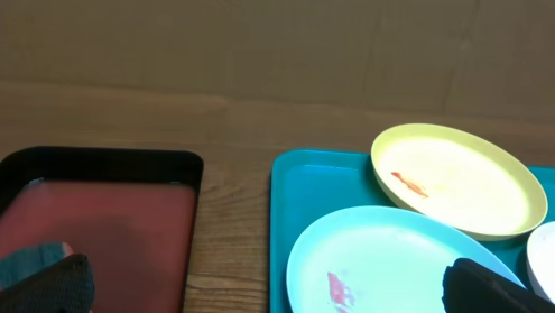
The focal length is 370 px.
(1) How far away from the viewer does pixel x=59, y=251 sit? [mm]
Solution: It's roughly 262 mm from the lens.
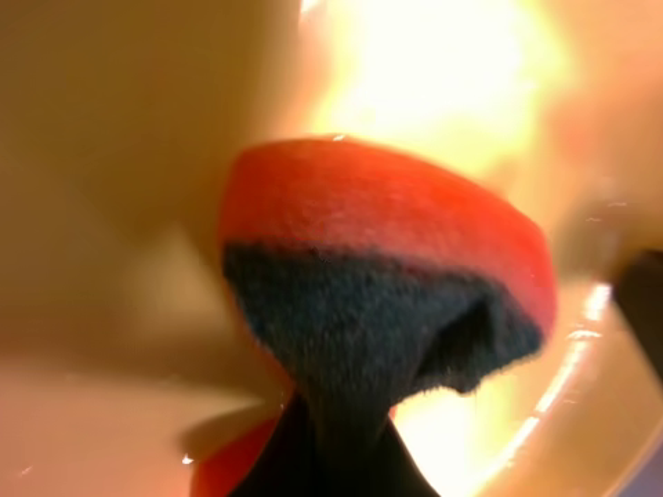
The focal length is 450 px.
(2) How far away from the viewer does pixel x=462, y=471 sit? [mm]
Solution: It's roughly 126 mm from the lens.
